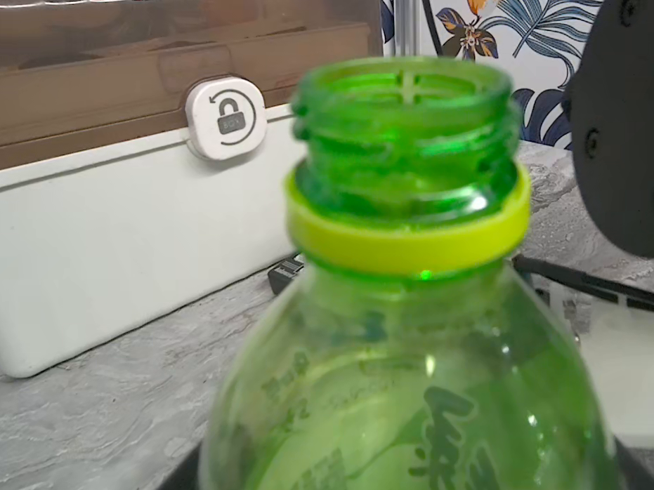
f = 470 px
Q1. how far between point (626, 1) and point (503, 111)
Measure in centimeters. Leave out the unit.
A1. 4.9

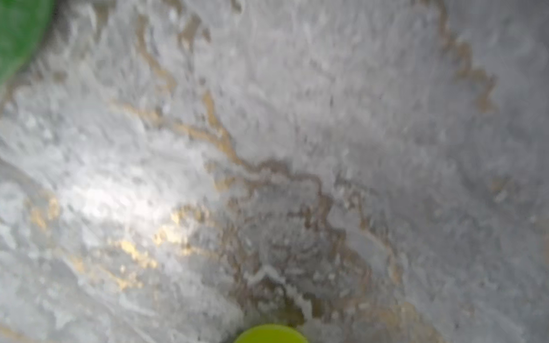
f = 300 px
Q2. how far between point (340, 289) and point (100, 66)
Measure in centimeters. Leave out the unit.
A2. 8.3

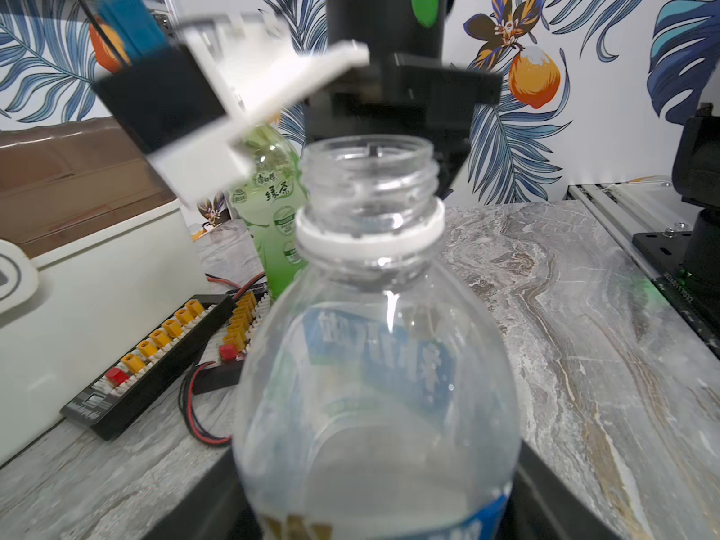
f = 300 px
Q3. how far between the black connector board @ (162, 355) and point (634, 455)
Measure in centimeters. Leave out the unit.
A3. 37.5

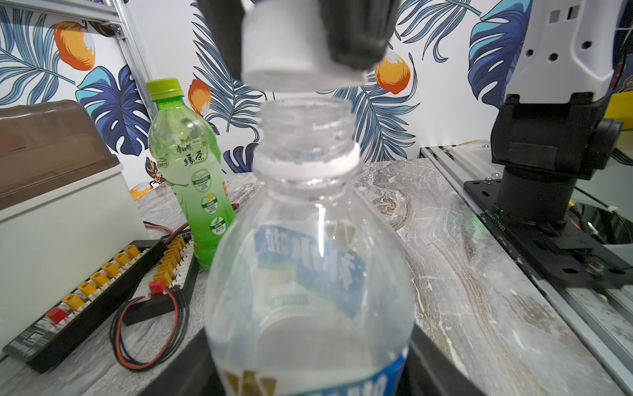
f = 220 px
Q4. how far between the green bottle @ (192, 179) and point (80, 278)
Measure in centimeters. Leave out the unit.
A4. 19.9

